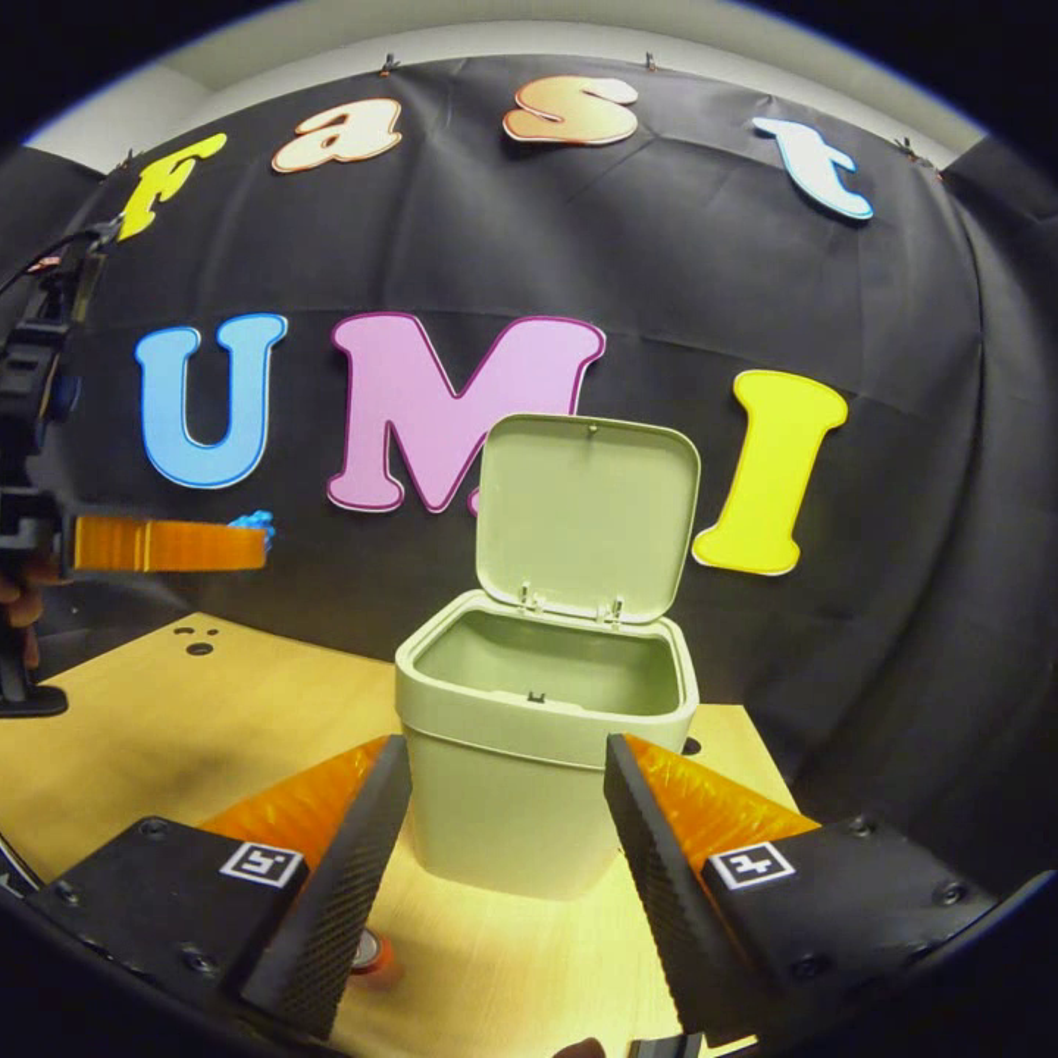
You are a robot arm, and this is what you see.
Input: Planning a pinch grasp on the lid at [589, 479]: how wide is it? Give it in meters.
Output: 0.194 meters
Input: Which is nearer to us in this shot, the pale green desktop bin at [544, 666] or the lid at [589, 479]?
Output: the lid
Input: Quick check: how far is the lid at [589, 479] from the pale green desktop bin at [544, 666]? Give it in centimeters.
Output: 22.4 centimeters
